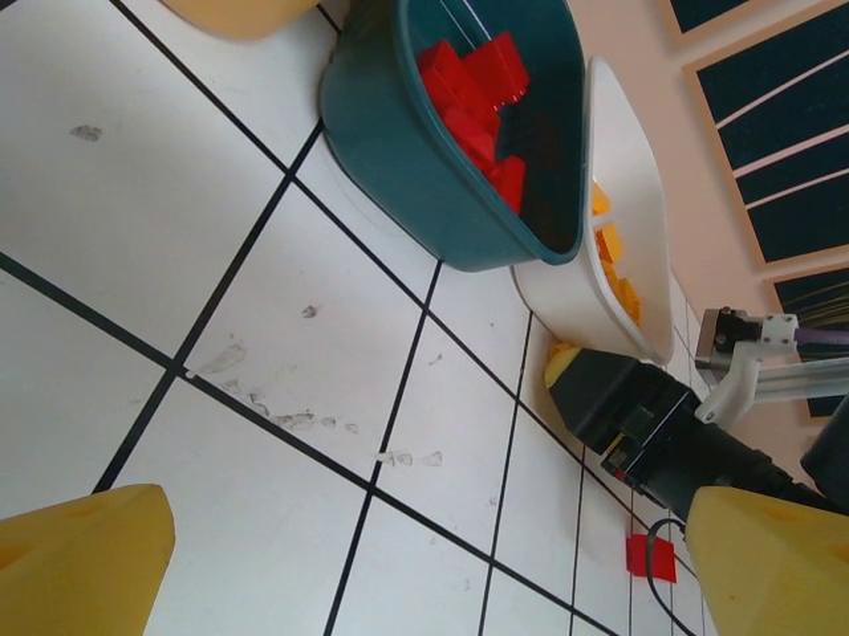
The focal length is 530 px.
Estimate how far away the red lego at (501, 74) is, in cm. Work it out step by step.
True size ~ 4.3 cm
Opposite edges: (484, 45), (517, 101)
Apparent size = sqrt((517 - 484)**2 + (101 - 45)**2) = 65 px
Depth = focal length * true size / apparent size = 530 * 4.3 / 65 = 35.1 cm
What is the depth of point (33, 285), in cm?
14.6
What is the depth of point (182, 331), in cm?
17.7
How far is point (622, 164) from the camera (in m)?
0.499
